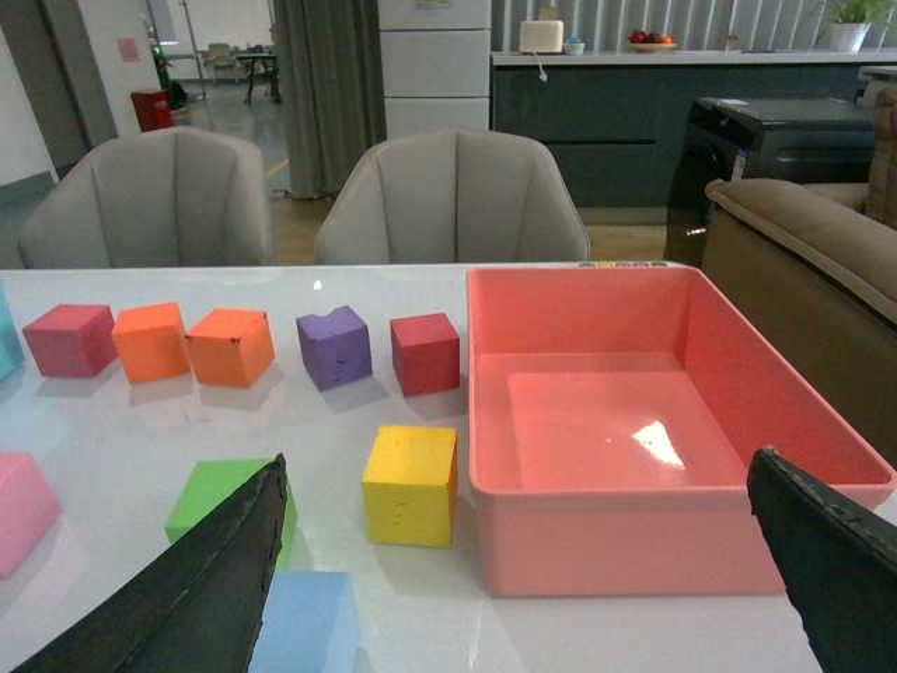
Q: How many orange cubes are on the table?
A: There are two orange cubes on the table.
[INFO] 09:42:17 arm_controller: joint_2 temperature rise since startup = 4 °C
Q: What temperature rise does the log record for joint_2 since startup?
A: 4 °C
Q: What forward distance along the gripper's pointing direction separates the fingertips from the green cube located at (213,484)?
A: 0.201 m
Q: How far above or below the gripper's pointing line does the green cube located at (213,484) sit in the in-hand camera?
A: 0.201 m down
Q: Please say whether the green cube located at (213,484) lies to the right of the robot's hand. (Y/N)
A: N
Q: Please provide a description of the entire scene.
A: A white table holds a number of cubes in various colours beside an empty pinkish-red bin, with two dark gripper fingers extending into view from the lower edges. Two grey upholstered chairs stand on the far side of the table, and a brown sofa is to the right. In the background there are a curtain, a dark counter with a light top bearing a bowl of fruit and a potted plant, and an opening into another room.
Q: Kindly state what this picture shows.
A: The picture shows a gripper's view of colourful cubes and an open, empty bin on a white table in a furnished room.
